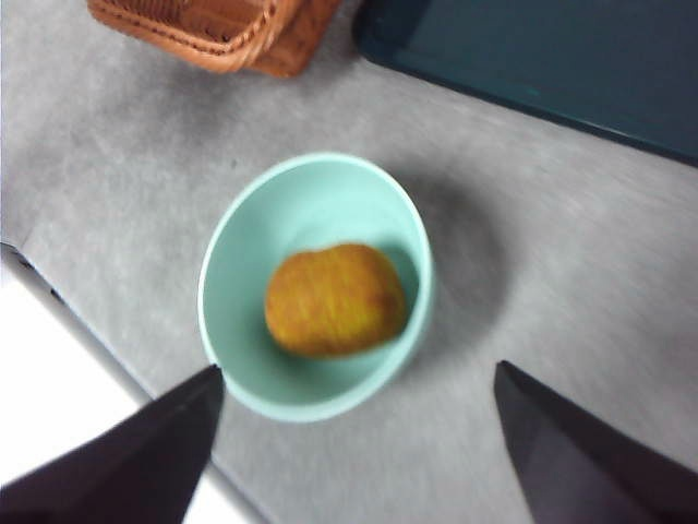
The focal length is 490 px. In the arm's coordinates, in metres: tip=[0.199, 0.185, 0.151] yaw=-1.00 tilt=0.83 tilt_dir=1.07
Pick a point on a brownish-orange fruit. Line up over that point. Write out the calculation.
Brownish-orange fruit: at (335, 299)
Spot straight below the gripper: (483, 405)
Offset right in the picture ≈ -0.052 m
Offset up in the picture ≈ 0.044 m
Picture right, in the arm's axes = (cos(yaw), sin(yaw)) = (cos(-1.00), sin(-1.00)) = (0.540, -0.841)
Picture up, in the arm's axes = (-sin(yaw), cos(yaw)) = (0.841, 0.540)
Move = offset right × picture right + offset up × picture up = -0.052 × (0.540, -0.841) + 0.044 × (0.841, 0.540) = (0.009, 0.067) m
New position = tip + move = (0.199, 0.185) + (0.009, 0.067) = (0.208, 0.252) m
Length of the move = √(0.009² + 0.067²) = 0.068 m
Lined up already (within 0.02 m)? 0.068 ≥ 0.02, so no
